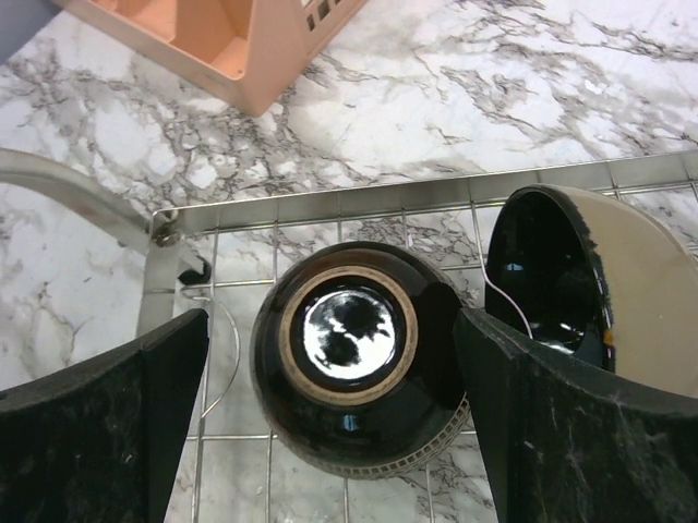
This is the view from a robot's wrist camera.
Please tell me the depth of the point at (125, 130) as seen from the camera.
14.6 inches

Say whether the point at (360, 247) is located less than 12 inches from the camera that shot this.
Yes

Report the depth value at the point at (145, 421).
4.0 inches

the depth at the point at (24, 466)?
2.5 inches

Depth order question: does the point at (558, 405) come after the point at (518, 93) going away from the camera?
No

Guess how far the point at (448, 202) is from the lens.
11.2 inches

